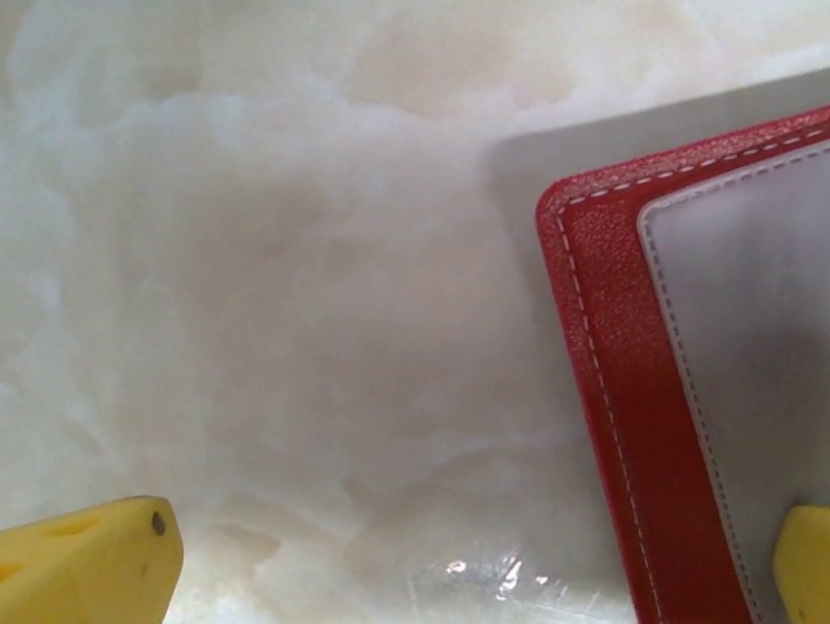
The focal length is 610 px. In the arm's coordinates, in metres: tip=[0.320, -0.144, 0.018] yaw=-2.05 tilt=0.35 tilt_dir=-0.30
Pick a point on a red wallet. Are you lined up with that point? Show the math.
Red wallet: pixel (627, 278)
Spot straight below the gripper: (482, 511)
Gap right in the picture: about 0.021 m
Gap up in the picture: about 0.039 m
Picture right, in the arm's axes = (cos(yaw), sin(yaw)) = (cos(-2.05), sin(-2.05)) = (-0.461, -0.887)
Picture up, in the arm's axes = (-sin(yaw), cos(yaw)) = (0.887, -0.461)
Move = gap right * picture right + gap up * picture up = 0.021 * (-0.461, -0.887) + 0.039 * (0.887, -0.461) = (0.025, -0.037) m
Goal = tip + move = (0.320, -0.144) + (0.025, -0.037) = (0.345, -0.181) m
Distance to move = sqrt(0.025^2 + (-0.037)^2) = 0.045 m
Lined up (within 0.02 m)? 0.045 >= 0.02, so no
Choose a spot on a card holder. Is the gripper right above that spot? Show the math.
Card holder: pixel (716, 266)
Spot straight below the gripper: (482, 511)
Gap right in the picture: about 0.034 m
Gap up in the picture: about 0.041 m
Picture right, in the arm's axes = (cos(yaw), sin(yaw)) = (cos(-2.05), sin(-2.05)) = (-0.461, -0.887)
Picture up, in the arm's axes = (-sin(yaw), cos(yaw)) = (0.887, -0.461)
Move = gap right * picture right + gap up * picture up = 0.034 * (-0.461, -0.887) + 0.041 * (0.887, -0.461) = (0.021, -0.049) m
Goal = tip + move = (0.320, -0.144) + (0.021, -0.049) = (0.341, -0.193) m
Distance to move = sqrt(0.021^2 + (-0.049)^2) = 0.053 m
Lined up (within 0.02 m)? 0.053 >= 0.02, so no
